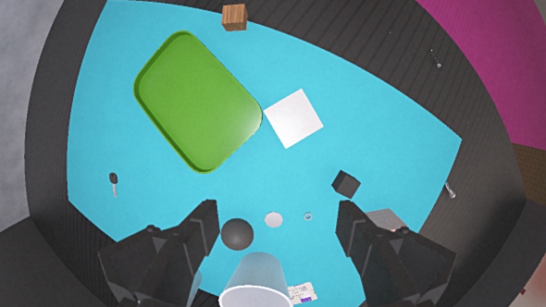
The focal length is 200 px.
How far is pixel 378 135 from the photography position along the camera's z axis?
227mm

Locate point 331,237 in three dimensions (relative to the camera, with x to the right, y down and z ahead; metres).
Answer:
(0.082, 0.119, 0.257)

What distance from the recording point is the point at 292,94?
0.719 feet

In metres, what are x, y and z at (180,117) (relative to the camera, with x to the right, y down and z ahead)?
(-0.115, -0.044, 0.229)

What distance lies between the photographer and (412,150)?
229 millimetres

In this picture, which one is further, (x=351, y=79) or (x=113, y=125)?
(x=113, y=125)

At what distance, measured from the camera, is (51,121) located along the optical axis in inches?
9.50

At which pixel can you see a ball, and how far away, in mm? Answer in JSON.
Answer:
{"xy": [237, 234], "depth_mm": 217}

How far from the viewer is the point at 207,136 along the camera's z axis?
0.761 feet

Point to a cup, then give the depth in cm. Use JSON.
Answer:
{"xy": [256, 299], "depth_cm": 24.1}

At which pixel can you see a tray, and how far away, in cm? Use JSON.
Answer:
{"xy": [195, 103], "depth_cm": 22.5}

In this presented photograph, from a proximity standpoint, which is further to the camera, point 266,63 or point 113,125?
point 113,125

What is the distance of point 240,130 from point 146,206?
0.194m

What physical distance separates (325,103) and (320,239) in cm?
18.3

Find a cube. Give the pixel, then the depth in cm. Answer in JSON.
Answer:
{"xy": [345, 184], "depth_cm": 21.7}

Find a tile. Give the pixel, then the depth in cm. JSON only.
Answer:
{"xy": [293, 118], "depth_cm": 22.5}

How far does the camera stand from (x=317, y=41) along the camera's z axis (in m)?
0.208

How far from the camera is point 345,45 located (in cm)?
20.8

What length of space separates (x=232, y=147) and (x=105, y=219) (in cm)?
30.8

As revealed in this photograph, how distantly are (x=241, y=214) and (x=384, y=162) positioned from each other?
0.200 metres

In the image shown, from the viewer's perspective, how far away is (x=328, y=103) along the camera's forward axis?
222mm

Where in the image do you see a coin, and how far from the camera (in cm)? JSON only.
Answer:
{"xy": [273, 219], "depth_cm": 25.2}

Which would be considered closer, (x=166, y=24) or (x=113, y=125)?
(x=166, y=24)
